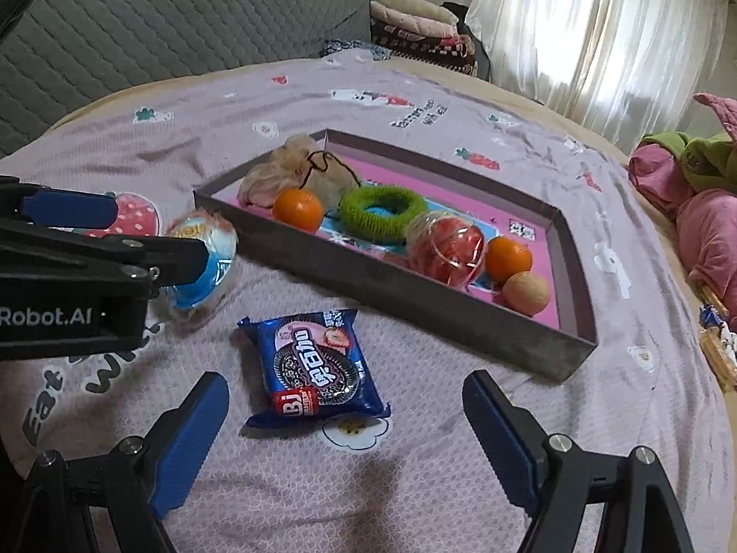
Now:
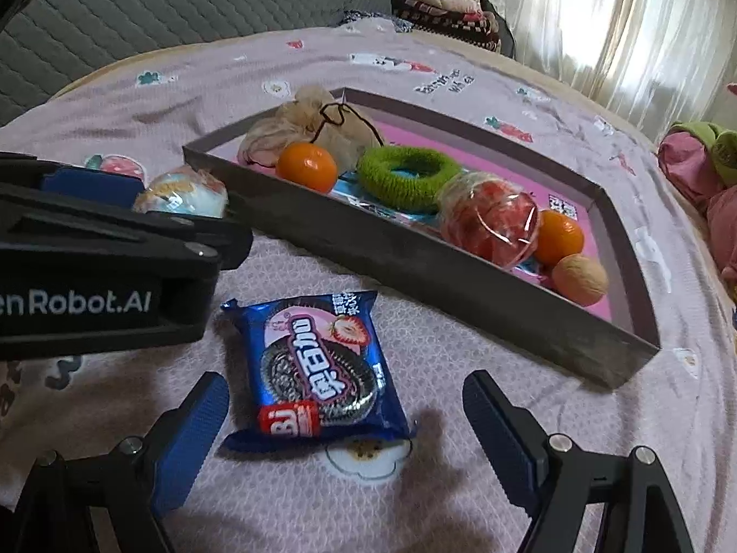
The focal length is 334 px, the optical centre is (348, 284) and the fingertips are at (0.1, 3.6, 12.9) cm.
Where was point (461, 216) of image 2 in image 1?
[421, 249]
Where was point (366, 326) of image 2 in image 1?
[349, 334]
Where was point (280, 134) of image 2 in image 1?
[274, 179]
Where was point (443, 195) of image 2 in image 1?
[408, 231]
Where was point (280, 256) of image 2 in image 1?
[279, 283]
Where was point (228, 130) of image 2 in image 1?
[229, 175]
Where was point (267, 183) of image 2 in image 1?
[266, 224]
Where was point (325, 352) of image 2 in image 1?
[319, 354]
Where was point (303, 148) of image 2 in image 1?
[295, 194]
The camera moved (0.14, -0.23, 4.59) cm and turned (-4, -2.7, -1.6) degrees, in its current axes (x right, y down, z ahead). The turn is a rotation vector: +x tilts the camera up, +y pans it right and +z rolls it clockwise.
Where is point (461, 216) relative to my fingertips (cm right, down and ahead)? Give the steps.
Match in image 1: (421, 249)
Lens distortion: too large to triangulate
Estimated depth ≈ 15.3 cm
Right of the camera ≈ 5.5 cm
Down from the camera ≈ -3.3 cm
Offset = (right, down, depth) - fingertips = (5.5, -3.3, 15.3) - (0.1, 3.6, 12.9) = (5.4, -6.9, 2.4) cm
Between the fingers? no
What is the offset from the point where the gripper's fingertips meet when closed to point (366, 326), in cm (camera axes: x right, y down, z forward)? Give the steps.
Match in image 1: (349, 334)
Lens distortion: small
Without the rotation = (349, 334) rotated by (4, 2.7, 1.6) degrees = (364, 311)
Shift in y = 311 - 326 = -15 px
Pixels from centre = 311 - 284 = 27 px
Depth = (focal length · move down - pixels from centre · move ahead) / shift = (334 · (-0.23) - 27 · 4.59) / (-15) = (-76.82 - 123.93) / (-15) = -200.75 / (-15) = 13.4 cm
Right of the camera = (x - centre x) · depth / focal length = (366 - 348) · 13.4 / 334 = 0.7 cm
Down from the camera = (y - centre y) · depth / focal length = (326 - 284) · 13.4 / 334 = 1.7 cm
Offset = (right, down, depth) - fingertips = (0.7, 1.7, 13.4) - (0.1, 3.6, 12.9) = (0.6, -1.9, 0.5) cm
Between the fingers? maybe
